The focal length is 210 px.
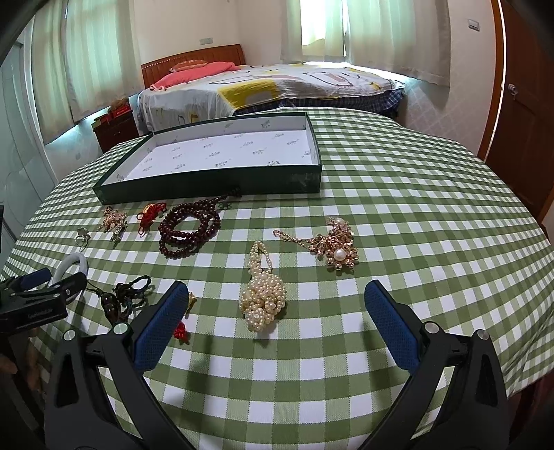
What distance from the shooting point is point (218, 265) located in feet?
0.56

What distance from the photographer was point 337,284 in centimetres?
14.9

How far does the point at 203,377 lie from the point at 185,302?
55 mm

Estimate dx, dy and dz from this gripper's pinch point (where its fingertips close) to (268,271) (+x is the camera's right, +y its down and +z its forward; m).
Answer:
(-0.007, 0.000, 0.030)

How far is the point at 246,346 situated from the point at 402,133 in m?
0.48

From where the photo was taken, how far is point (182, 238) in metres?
0.20

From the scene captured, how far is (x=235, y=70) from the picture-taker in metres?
1.86

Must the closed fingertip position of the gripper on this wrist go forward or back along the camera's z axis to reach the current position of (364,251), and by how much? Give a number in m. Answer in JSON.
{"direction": "forward", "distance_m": 0.040}

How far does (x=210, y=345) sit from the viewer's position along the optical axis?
0.12m

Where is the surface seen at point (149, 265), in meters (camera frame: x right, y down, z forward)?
(-0.119, 0.039, 0.171)

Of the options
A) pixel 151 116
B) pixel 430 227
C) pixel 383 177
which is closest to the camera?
pixel 430 227

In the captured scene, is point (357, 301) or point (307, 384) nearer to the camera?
point (307, 384)

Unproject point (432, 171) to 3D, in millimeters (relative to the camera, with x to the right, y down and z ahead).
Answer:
(244, -82, 263)

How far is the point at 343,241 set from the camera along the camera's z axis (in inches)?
6.78

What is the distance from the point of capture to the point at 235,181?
0.727 feet

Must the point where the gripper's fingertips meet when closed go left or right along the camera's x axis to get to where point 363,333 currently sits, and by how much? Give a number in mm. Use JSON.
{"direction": "right", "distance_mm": 56}

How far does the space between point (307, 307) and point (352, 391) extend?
6.7 cm

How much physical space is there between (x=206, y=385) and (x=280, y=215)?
0.16 m

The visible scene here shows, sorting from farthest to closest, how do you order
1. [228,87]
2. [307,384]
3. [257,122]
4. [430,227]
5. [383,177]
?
1. [228,87]
2. [257,122]
3. [383,177]
4. [430,227]
5. [307,384]

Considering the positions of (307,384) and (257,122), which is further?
(257,122)

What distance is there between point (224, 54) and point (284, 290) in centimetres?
304.5

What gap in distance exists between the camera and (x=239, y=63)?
7.402 ft

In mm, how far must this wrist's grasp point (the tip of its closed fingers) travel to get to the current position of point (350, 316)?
56

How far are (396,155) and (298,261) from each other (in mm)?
261

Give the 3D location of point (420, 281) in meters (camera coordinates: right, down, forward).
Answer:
(0.117, 0.047, 0.140)

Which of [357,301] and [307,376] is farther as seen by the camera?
[357,301]

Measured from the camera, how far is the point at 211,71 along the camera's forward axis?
1.71 m
